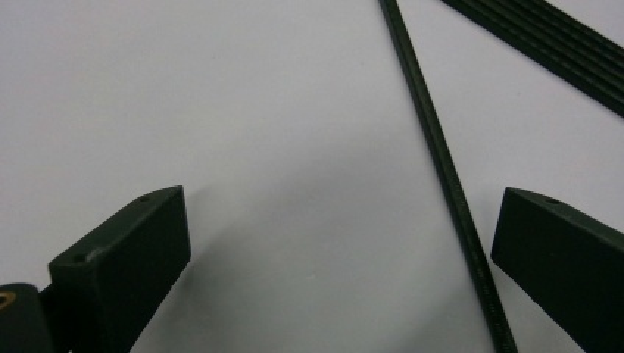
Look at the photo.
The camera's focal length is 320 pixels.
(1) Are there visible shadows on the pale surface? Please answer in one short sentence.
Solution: Yes, soft shadows are visible on the pale surface.
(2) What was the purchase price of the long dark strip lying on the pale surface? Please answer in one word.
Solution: Unknown.
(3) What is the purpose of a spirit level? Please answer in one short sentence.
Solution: A spirit level shows whether a surface is horizontal or vertical.
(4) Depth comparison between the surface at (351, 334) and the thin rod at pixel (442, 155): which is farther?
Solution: The thin rod at pixel (442, 155).
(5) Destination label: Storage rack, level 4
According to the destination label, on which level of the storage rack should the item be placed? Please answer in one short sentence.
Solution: The item should be placed on level 4.
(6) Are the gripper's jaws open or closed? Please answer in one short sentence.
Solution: The gripper's jaws are open.
